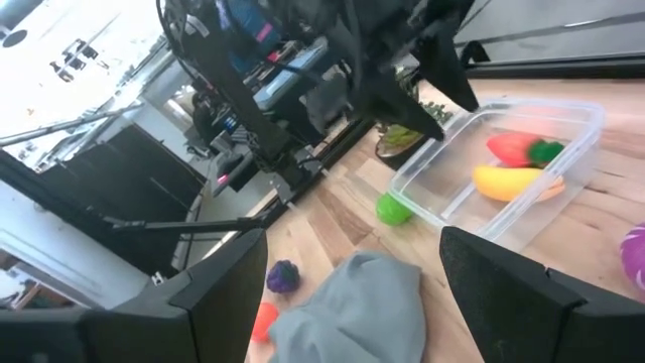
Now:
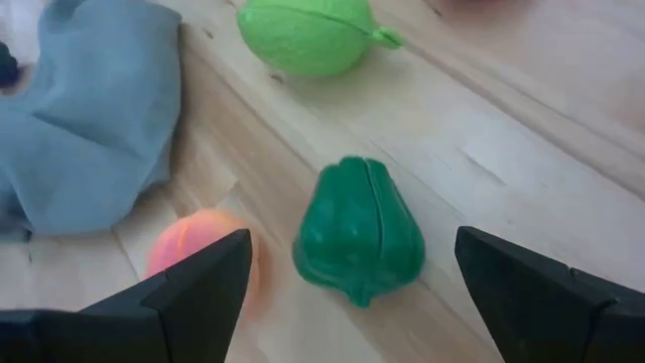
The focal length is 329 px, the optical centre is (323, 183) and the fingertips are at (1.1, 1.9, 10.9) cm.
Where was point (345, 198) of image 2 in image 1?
out of view
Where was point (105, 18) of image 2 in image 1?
[382, 273]
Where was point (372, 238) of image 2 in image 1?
out of view
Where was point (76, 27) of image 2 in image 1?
[364, 276]
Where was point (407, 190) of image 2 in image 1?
out of view
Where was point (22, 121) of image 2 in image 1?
[333, 333]
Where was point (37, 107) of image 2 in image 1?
[340, 324]
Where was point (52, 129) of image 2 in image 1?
[350, 341]
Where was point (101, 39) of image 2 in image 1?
[379, 286]
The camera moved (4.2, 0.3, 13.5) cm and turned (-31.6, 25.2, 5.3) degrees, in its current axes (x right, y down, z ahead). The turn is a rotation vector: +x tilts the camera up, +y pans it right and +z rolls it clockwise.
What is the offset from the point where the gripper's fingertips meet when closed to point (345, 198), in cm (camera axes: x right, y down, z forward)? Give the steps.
In image 1: out of view, so can't triangulate
Depth by eye ≈ 12.0 cm
Right of the camera = (x - centre x) × depth / focal length = (345 - 323) × 12.0 / 329 = 0.8 cm
Down from the camera = (y - centre y) × depth / focal length = (198 - 183) × 12.0 / 329 = 0.5 cm
From the fingertips = (right, down, depth) - fingertips = (0.8, 0.5, 12.0) - (1.1, 1.9, 10.9) = (-0.3, -1.4, 1.1) cm
Between the fingers? maybe
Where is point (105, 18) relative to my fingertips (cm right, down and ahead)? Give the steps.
In image 1: (382, 273)
Lens distortion: small
With the camera's turn undone = (382, 273) rotated by (31.6, -25.2, -5.3) degrees = (230, 85)
Parallax in x = 230 - 105 = 125 px
Pixels from centre = 230 - 323 = -93 px
Depth = (focal length × move right - pixels from centre × move ahead) / parallax = (329 × 4.2 - (-93) × 13.5) / 125 = (1381.8 - (-1255.5)) / 125 = 2637.3 / 125 = 21.1 cm
Right of the camera ≈ -14.2 cm
Down from the camera ≈ -10.7 cm
From the fingertips = (right, down, depth) - fingertips = (-14.2, -10.7, 21.1) - (1.1, 1.9, 10.9) = (-15.3, -12.6, 10.2) cm
Between the fingers? no
